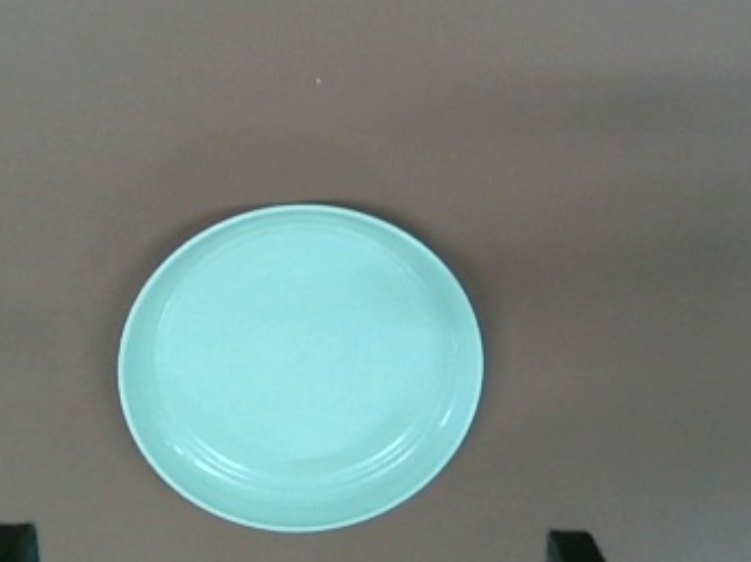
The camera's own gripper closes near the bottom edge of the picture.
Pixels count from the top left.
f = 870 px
> Need to know: does aligning with the green plate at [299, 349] require a leftward move of the jaws? Return a boolean.
True
> How far does the TCP still need to travel forward to reach the level of the green plate, in centimetres? Digits only.
32.3
